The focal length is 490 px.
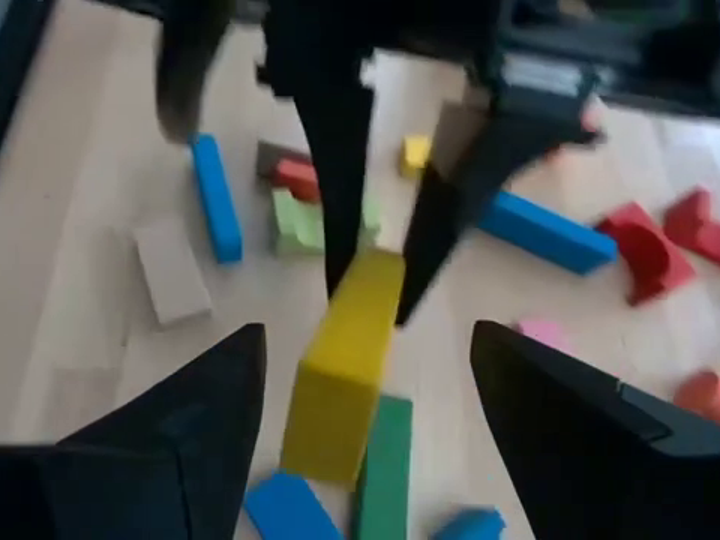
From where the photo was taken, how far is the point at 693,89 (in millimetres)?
123

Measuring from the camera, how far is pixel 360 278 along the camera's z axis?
0.419 feet

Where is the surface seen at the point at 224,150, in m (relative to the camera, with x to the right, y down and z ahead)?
(-0.090, -0.079, 0.316)

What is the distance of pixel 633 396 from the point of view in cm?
7.4

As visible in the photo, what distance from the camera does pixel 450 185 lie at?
137mm

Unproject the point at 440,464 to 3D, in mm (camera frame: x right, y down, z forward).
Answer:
(42, 104, 267)

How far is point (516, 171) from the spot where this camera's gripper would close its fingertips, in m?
0.06

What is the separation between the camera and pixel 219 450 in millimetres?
73

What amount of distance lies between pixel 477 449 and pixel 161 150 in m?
0.26

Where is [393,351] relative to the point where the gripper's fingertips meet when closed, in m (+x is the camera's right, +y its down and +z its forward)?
(0.018, 0.029, 0.177)

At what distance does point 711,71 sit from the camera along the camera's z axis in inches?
4.53

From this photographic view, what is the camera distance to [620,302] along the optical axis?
34.0cm

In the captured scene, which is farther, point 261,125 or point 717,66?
point 261,125

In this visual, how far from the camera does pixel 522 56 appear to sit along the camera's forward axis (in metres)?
0.12

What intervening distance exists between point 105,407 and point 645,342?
1.075 feet

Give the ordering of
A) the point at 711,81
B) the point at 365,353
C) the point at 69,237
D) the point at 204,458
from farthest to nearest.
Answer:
the point at 69,237
the point at 711,81
the point at 365,353
the point at 204,458

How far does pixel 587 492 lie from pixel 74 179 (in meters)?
0.31

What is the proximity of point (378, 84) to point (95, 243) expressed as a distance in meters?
0.23

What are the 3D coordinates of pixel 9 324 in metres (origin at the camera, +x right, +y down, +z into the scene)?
(-0.185, 0.029, 0.241)

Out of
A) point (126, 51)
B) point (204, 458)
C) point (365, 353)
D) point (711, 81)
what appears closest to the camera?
point (204, 458)

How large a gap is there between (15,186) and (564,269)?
1.153 ft

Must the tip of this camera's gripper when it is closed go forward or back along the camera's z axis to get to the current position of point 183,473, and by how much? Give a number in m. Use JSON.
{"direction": "back", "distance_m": 0.050}

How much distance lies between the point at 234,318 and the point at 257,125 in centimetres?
14.0

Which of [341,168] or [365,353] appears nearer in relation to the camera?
[365,353]

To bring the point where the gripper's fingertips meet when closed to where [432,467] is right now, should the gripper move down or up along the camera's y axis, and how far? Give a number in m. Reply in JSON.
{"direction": "down", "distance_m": 0.087}

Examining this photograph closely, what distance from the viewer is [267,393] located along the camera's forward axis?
260 mm

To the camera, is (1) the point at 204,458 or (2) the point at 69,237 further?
(2) the point at 69,237
